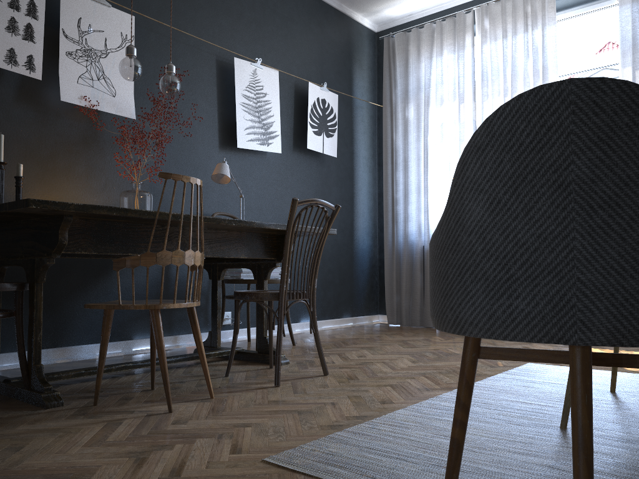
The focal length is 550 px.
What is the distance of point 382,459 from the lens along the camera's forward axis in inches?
55.9

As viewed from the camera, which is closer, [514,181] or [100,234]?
[514,181]

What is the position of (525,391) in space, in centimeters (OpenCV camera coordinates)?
(83, 58, 223)

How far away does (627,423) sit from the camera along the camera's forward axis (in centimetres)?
176

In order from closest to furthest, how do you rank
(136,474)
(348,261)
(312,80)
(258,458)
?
(136,474)
(258,458)
(312,80)
(348,261)

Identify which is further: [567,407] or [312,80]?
[312,80]

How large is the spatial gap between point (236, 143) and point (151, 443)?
289 centimetres

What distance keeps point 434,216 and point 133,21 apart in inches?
115

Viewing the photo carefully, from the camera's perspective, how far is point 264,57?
4385 mm

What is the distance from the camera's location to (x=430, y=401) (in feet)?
6.77

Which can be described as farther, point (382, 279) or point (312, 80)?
point (382, 279)

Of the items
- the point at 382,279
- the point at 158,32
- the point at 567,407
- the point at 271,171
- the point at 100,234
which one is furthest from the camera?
the point at 382,279

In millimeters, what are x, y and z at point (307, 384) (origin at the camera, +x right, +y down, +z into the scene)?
(-53, 594, 2413)

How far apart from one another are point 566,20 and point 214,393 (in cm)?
430

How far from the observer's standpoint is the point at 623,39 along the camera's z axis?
4.04 meters

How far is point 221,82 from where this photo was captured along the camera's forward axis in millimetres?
4031

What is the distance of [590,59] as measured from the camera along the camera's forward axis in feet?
14.8

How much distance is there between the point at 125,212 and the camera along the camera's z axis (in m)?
2.02

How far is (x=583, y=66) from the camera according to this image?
4.54m

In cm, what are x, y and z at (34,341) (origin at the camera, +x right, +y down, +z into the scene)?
(-108, 35, 209)

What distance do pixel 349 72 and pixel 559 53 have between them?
1.84 m

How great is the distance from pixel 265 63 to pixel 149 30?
3.47ft

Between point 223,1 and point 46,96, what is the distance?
1625 millimetres
